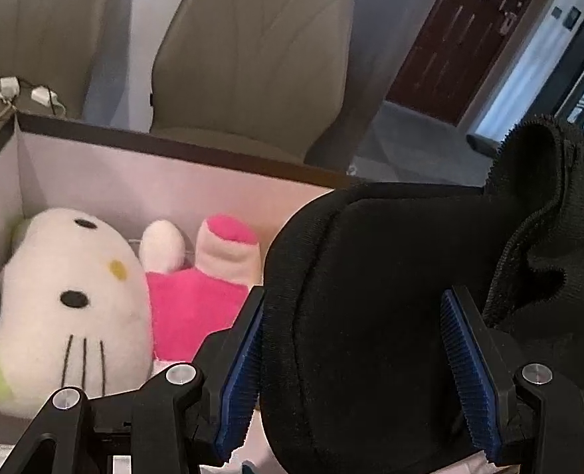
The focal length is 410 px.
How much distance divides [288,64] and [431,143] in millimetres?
1959

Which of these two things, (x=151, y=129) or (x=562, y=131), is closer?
(x=562, y=131)

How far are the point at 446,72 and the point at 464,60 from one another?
171mm

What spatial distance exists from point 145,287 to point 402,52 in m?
1.067

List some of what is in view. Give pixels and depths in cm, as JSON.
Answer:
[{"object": "white cat plush", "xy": [68, 301], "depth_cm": 17.0}, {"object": "black padded pouch", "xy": [380, 241], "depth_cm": 10.6}]

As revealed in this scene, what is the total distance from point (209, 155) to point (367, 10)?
0.926m

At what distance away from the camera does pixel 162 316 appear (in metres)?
0.210

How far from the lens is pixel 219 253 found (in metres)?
0.240

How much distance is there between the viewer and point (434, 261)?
11.0cm

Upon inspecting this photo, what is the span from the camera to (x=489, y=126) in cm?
293.1

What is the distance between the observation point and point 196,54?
84.1 cm

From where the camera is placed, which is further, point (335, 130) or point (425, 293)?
point (335, 130)

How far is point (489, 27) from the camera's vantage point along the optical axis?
2469 millimetres

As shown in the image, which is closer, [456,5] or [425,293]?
[425,293]

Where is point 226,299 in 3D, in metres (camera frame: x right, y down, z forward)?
(-0.039, 0.037, 0.235)

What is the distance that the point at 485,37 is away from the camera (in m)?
2.527

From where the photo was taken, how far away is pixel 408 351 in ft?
0.369

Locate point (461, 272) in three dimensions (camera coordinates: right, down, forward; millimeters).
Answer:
(49, 11, 112)
